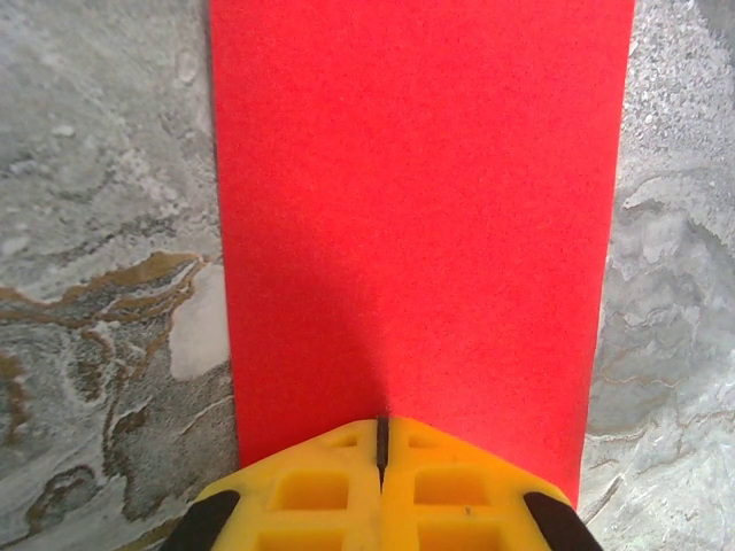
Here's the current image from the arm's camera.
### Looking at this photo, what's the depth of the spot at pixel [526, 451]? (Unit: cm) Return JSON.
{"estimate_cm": 12.3}

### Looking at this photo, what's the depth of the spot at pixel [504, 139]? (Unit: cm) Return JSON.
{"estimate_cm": 9.4}

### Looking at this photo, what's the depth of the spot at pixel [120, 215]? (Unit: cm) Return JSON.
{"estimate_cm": 6.1}

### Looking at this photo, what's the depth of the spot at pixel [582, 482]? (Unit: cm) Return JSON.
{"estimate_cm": 14.5}

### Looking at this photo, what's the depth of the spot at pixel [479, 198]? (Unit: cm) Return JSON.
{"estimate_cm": 9.4}

